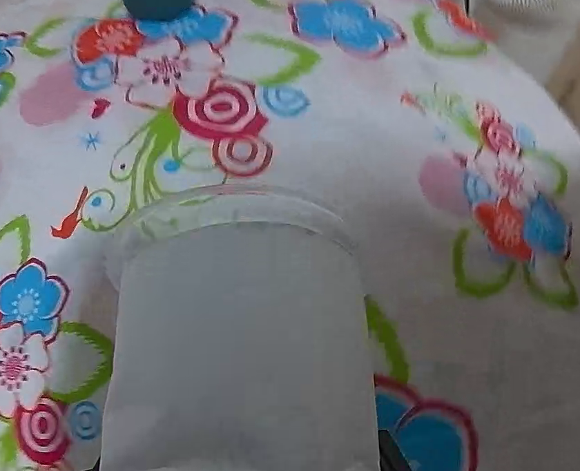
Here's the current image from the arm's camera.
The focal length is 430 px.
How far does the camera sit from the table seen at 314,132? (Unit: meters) about 0.225 m
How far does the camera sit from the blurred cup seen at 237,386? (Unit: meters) about 0.076 m
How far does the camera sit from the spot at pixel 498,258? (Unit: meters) about 0.195 m
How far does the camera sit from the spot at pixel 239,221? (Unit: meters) about 0.095 m
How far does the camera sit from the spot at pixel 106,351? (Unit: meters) about 0.164 m
